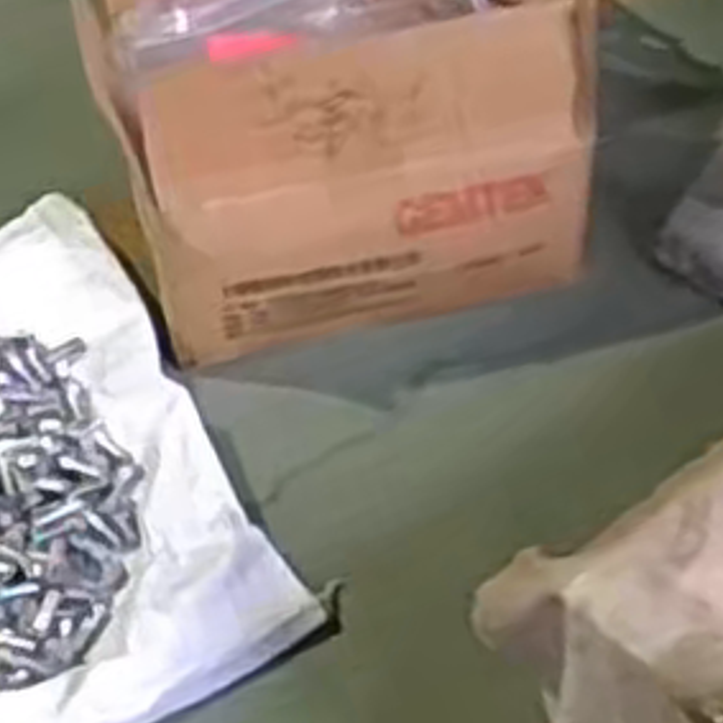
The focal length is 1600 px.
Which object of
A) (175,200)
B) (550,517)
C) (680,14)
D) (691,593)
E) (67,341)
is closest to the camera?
(691,593)

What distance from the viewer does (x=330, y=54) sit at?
1160mm

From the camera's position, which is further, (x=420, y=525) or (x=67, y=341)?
(x=67, y=341)

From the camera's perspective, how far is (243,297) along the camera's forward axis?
1272 millimetres

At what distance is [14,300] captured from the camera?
137.8 cm

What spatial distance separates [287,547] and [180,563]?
0.077 m

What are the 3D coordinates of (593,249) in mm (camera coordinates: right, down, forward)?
(198, -96, 1358)

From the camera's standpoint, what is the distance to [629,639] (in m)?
0.716

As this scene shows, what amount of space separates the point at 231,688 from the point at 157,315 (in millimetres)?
374

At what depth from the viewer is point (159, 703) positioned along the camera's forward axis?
1042mm

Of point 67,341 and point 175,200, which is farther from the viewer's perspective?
point 67,341

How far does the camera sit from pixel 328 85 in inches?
46.00

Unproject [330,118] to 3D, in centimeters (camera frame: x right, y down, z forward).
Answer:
(-2.3, -18.2, 118.5)

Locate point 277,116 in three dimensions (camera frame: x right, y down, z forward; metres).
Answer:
(-0.062, -0.182, 1.173)

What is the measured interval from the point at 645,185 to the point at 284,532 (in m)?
0.574

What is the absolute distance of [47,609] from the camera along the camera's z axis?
43.92 inches

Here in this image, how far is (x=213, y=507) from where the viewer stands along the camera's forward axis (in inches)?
46.00

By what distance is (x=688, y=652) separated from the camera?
69.4 centimetres

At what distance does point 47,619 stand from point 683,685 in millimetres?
553

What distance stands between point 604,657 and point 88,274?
75.8 centimetres

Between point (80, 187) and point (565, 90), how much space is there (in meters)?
0.517

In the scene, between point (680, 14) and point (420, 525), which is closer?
point (420, 525)

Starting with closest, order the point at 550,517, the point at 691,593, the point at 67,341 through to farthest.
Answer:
the point at 691,593
the point at 550,517
the point at 67,341
